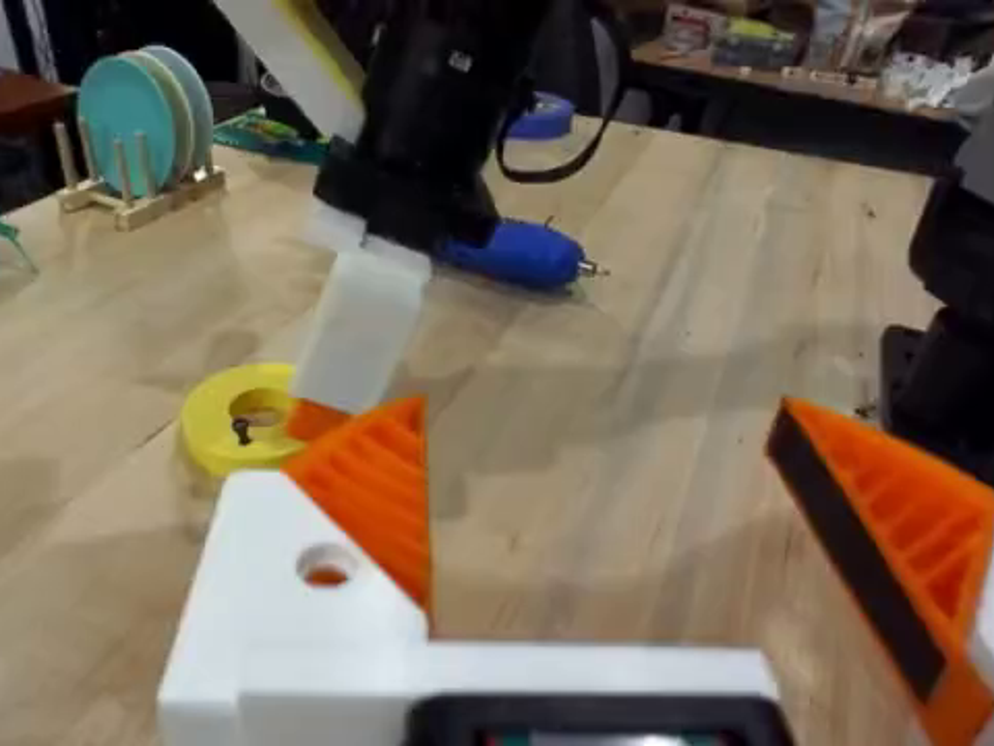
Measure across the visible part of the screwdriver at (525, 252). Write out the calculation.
Actual size: about 4.7 cm
Edges: (517, 284), (533, 224)
Size in pixels = sqrt((533 - 517)^2 + (284 - 224)^2) = 62 px
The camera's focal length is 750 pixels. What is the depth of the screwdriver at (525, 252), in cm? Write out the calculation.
Distance = focal length * actual size / size in pixels = 750 * 4.7 / 62 = 56.9 cm
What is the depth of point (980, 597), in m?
0.142
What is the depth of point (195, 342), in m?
0.508
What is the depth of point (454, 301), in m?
0.568
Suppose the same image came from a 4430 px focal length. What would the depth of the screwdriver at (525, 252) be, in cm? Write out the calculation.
Distance = focal length * actual size / size in pixels = 4430 * 4.7 / 62 = 335.8 cm
